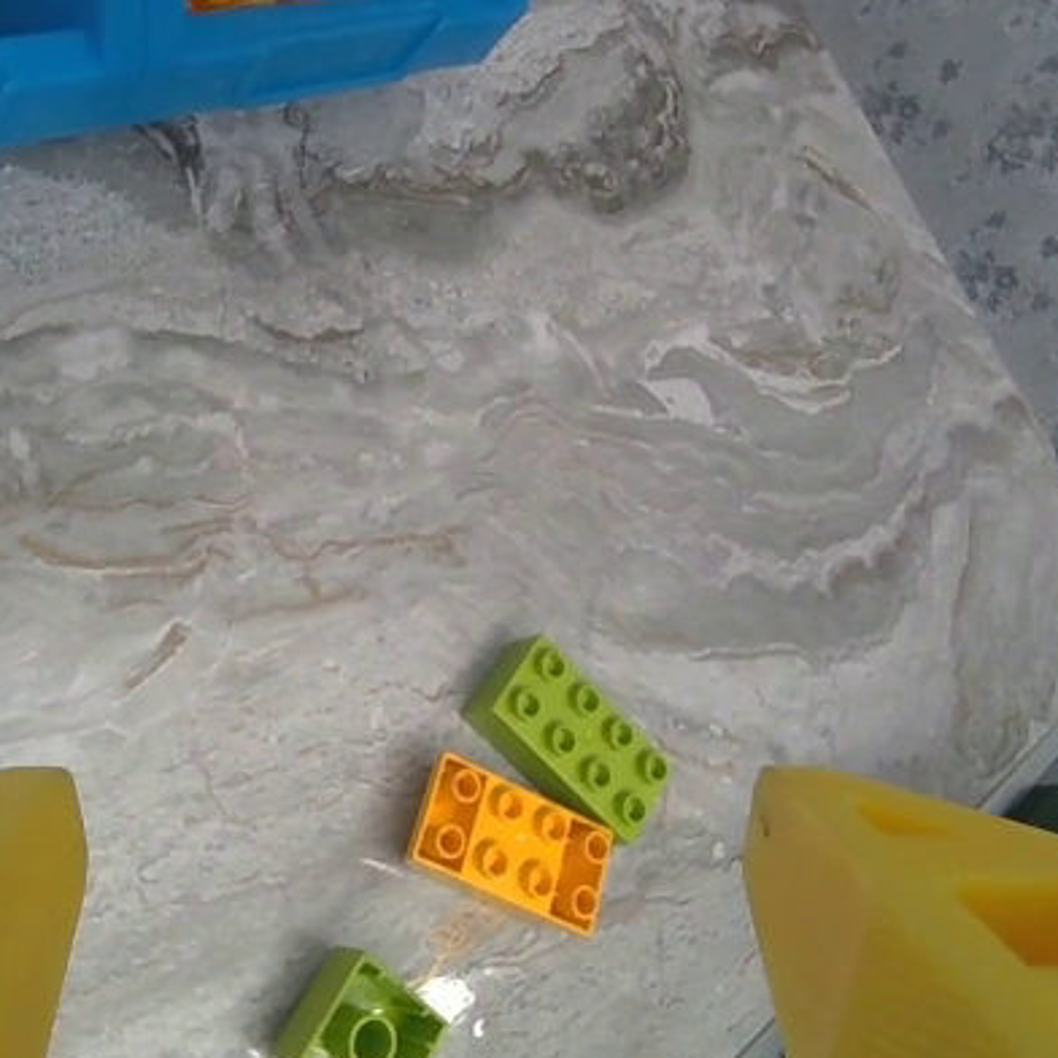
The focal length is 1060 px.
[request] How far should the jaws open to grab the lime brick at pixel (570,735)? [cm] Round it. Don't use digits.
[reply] Three centimetres
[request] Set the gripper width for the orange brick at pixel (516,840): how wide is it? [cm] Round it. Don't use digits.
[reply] Three centimetres
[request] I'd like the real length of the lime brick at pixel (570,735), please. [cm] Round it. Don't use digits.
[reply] Seven centimetres
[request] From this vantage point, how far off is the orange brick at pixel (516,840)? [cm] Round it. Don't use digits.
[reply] Thirty-one centimetres
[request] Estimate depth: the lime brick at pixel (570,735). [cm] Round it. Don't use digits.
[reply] Thirty-three centimetres
